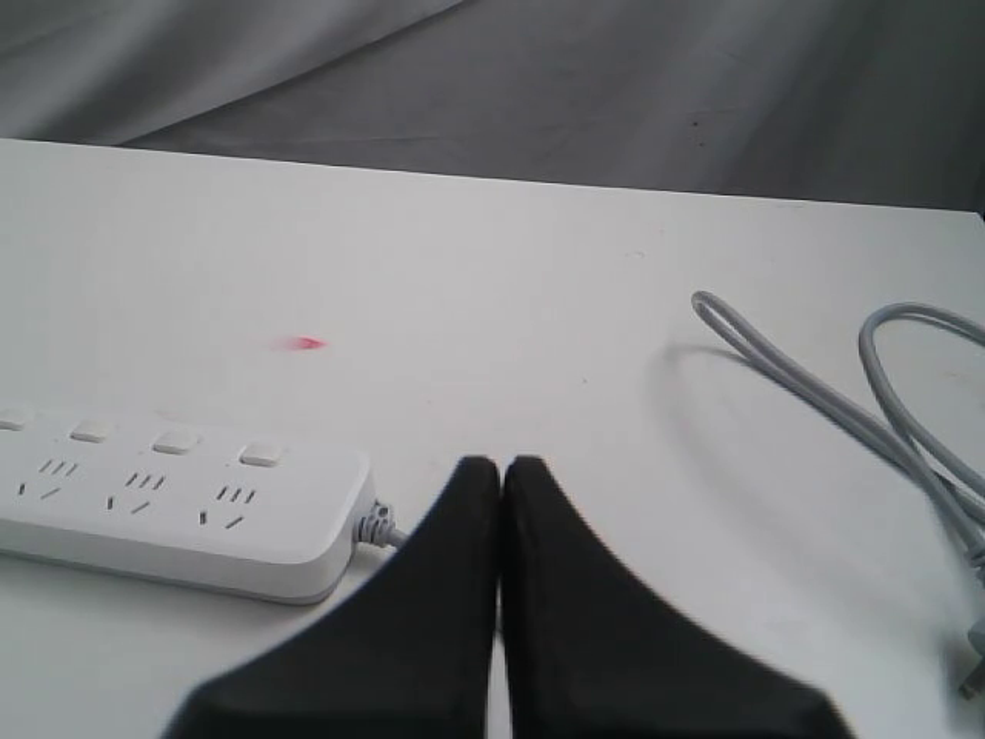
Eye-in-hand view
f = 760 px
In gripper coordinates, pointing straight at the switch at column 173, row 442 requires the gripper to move down.
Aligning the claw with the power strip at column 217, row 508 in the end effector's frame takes 113 mm left and 104 mm down.
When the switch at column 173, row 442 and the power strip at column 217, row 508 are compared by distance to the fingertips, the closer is the power strip.
